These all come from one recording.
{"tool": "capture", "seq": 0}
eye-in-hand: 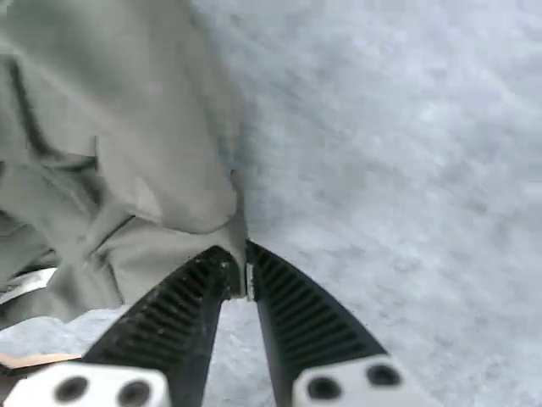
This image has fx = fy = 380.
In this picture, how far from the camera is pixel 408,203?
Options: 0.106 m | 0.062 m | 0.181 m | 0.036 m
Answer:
0.181 m
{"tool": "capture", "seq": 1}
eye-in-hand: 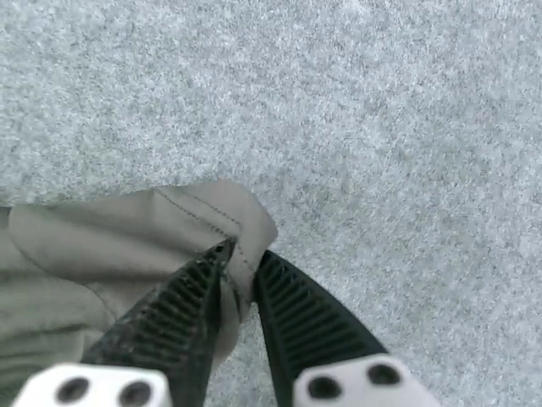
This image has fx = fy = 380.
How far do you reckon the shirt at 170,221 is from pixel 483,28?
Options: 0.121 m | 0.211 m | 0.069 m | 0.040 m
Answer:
0.211 m
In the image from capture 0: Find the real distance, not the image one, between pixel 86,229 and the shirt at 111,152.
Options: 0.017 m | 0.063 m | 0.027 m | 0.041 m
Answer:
0.041 m
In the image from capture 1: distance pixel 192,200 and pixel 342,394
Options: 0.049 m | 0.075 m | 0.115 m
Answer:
0.115 m
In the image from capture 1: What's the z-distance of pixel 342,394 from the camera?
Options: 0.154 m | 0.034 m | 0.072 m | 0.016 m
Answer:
0.072 m
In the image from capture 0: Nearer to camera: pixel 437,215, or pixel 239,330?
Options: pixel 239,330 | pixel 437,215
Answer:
pixel 437,215
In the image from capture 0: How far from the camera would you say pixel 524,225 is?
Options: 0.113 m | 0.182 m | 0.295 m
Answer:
0.182 m
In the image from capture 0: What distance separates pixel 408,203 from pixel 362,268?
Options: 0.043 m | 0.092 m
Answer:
0.043 m
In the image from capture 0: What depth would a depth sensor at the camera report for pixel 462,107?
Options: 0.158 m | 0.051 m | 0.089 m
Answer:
0.158 m
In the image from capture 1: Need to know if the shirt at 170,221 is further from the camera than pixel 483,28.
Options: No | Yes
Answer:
No
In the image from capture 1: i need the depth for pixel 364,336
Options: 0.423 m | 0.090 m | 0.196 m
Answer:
0.090 m
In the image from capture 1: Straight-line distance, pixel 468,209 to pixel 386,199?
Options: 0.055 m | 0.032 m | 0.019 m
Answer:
0.055 m
